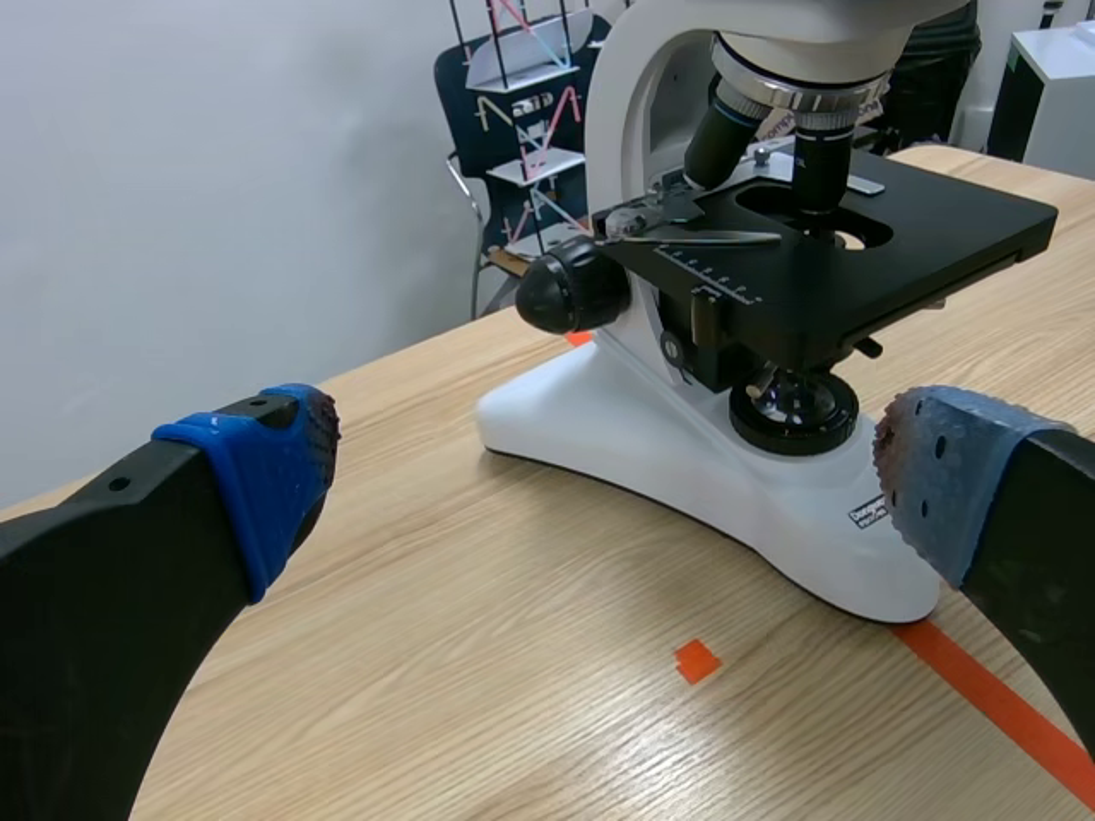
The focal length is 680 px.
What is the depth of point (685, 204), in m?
0.308
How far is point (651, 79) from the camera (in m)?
0.297
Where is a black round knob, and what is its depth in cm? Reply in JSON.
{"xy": [575, 289], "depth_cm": 37.0}
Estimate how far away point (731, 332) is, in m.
0.255
